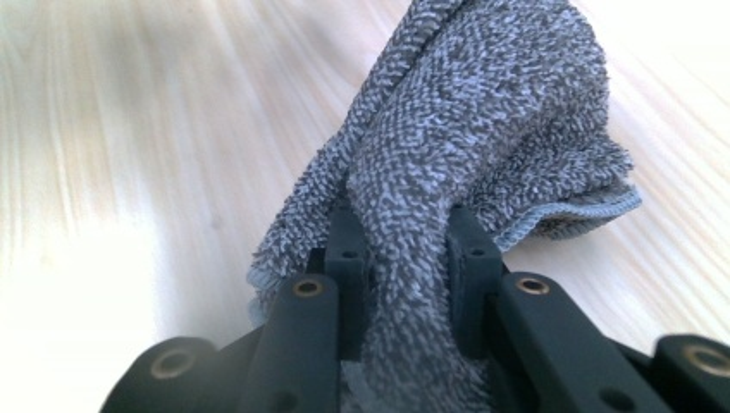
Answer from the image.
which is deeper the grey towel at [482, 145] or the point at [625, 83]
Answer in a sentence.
I think the point at [625, 83].
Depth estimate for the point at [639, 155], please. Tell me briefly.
Around 6.0 inches.
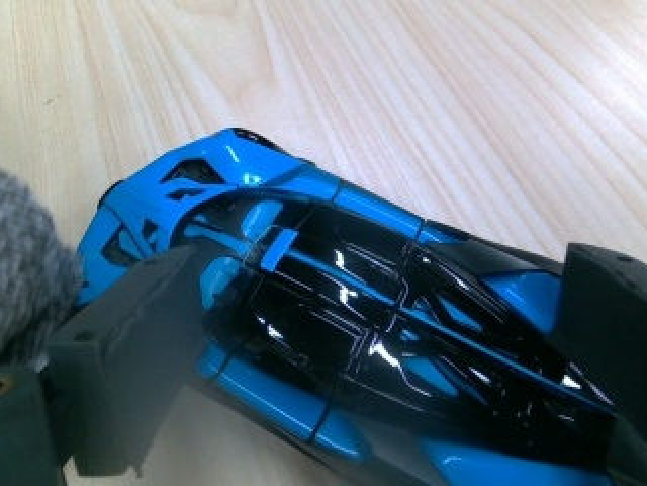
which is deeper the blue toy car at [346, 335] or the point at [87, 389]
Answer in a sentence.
I think the blue toy car at [346, 335].
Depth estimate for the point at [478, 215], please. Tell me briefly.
Around 5.5 inches.
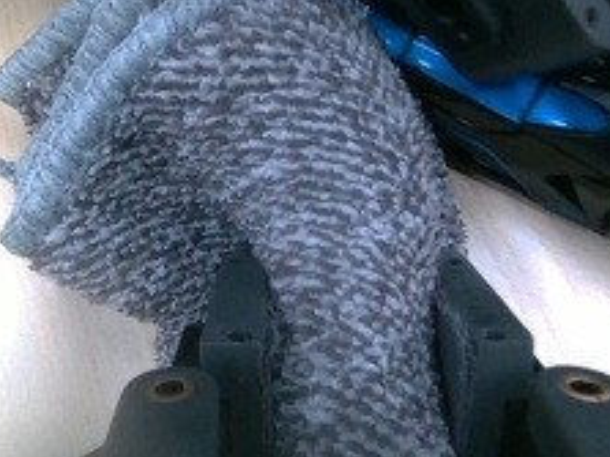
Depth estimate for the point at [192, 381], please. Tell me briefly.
Around 2.6 inches.
